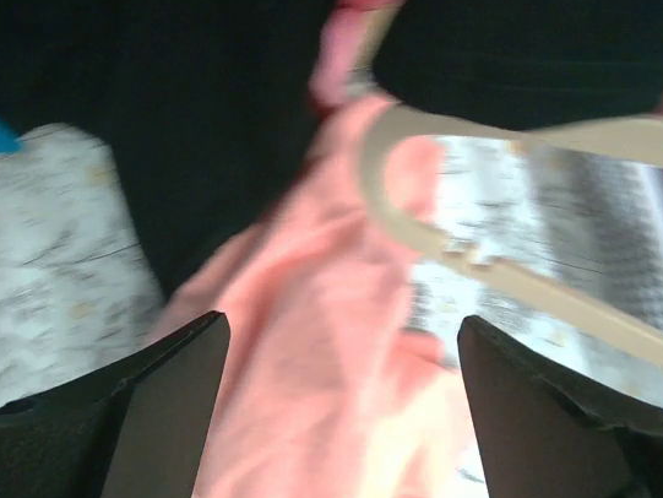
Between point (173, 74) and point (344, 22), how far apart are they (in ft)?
0.564

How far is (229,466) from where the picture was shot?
245mm

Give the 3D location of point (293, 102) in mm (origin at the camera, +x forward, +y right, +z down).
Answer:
(202, -16, -61)

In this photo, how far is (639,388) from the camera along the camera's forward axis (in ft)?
1.248

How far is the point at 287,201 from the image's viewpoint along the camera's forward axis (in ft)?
0.995

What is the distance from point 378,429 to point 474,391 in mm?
174

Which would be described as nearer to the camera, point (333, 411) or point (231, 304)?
point (333, 411)

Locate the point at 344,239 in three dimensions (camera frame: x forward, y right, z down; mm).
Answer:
(313, 9, -6)

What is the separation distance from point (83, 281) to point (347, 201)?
19.0 cm

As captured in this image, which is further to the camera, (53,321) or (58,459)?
(53,321)

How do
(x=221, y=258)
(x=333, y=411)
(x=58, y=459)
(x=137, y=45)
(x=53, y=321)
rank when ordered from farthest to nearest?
(x=53, y=321) > (x=221, y=258) > (x=333, y=411) > (x=137, y=45) > (x=58, y=459)

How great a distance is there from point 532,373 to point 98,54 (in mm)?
320

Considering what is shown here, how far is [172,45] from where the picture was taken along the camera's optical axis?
195 millimetres

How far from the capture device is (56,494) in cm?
6.4

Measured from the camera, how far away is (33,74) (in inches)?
11.40

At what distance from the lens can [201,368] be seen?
123 millimetres

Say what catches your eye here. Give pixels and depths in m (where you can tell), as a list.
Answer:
- hanger (531, 286)
- t-shirt (310, 357): 0.258 m

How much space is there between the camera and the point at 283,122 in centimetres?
21.4
